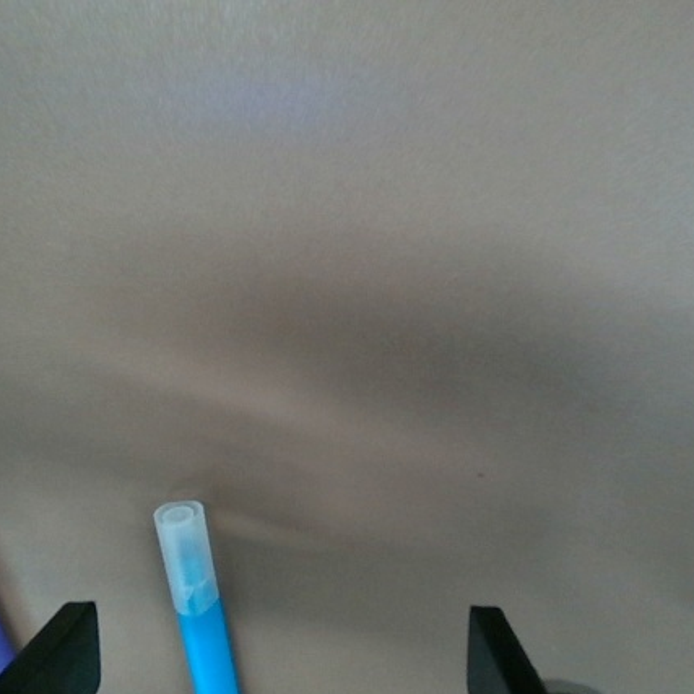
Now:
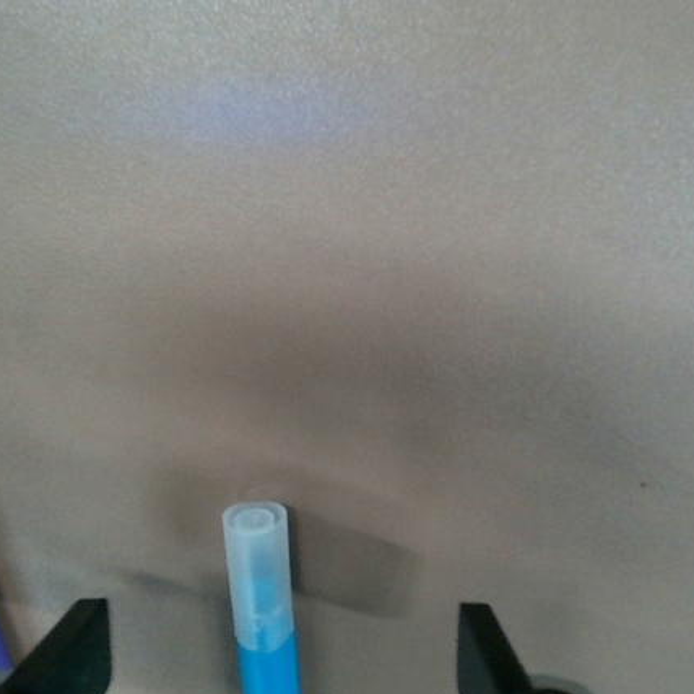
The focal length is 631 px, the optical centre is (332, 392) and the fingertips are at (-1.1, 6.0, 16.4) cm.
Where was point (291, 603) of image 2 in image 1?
[214, 575]
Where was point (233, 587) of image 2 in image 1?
[167, 566]
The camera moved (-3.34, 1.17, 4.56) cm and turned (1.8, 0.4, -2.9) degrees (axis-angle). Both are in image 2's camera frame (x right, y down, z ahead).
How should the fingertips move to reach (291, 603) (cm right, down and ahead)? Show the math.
In image 1: (214, 575)
Lens distortion: small
With the camera's turn undone = (214, 575) rotated by (-1.8, -0.4, 2.9) degrees = (199, 591)
Disparity in x = 199 - 291 = -92 px
Pixels from centre = 199 - 332 = -133 px
Depth = (focal length · move right - pixels from centre · move ahead) / disparity = (631 · (-3.34) - (-133) · 4.56) / (-92) = (-2107.54 - (-606.48)) / (-92) = -1501.06 / (-92) = 16.3 cm
Right of the camera = (x - centre x) · depth / focal length = (291 - 332) · 16.3 / 631 = -1.1 cm
Down from the camera = (y - centre y) · depth / focal length = (603 - 392) · 16.3 / 631 = 5.5 cm
From the fingertips = (right, down, depth) - fingertips = (-1.1, 5.5, 16.3) - (-1.1, 6.0, 16.4) = (0.0, -0.5, -0.1) cm
If I closed now, would that point be between the fingertips? yes
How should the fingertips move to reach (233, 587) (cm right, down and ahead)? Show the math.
In image 1: (167, 566)
Lens distortion: small
With the camera's turn undone = (167, 566) rotated by (-1.8, -0.4, 2.9) degrees = (152, 579)
Disparity in x = 152 - 233 = -81 px
Pixels from centre = 152 - 332 = -180 px
Depth = (focal length · move right - pixels from centre · move ahead) / disparity = (631 · (-3.34) - (-180) · 4.56) / (-81) = (-2107.54 - (-820.8)) / (-81) = -1286.74 / (-81) = 15.9 cm
Right of the camera = (x - centre x) · depth / focal length = (233 - 332) · 15.9 / 631 = -2.5 cm
Down from the camera = (y - centre y) · depth / focal length = (587 - 392) · 15.9 / 631 = 4.9 cm
From the fingertips = (right, down, depth) - fingertips = (-2.5, 4.9, 15.9) - (-1.1, 6.0, 16.4) = (-1.4, -1.1, -0.5) cm
If I closed now, would that point be between the fingertips? maybe
